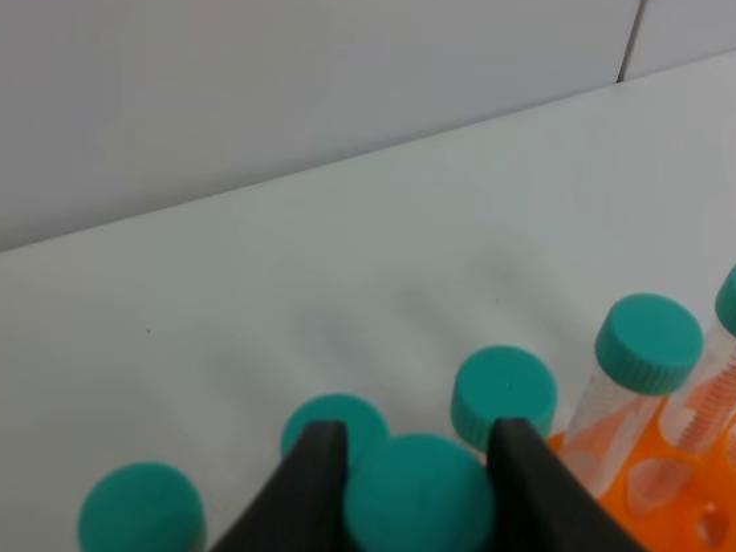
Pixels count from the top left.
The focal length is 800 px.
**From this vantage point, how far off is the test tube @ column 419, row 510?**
Estimated at 0.102 m.

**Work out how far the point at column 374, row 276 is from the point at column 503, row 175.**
About 0.097 m, straight-line.

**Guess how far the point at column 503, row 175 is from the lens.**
The depth is 0.402 m.

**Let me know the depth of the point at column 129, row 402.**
Around 0.301 m.

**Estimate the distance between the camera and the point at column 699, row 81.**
Estimated at 0.470 m.

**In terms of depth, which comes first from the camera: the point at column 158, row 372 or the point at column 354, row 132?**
The closer one is the point at column 158, row 372.

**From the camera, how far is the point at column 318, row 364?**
0.316 m, roughly.

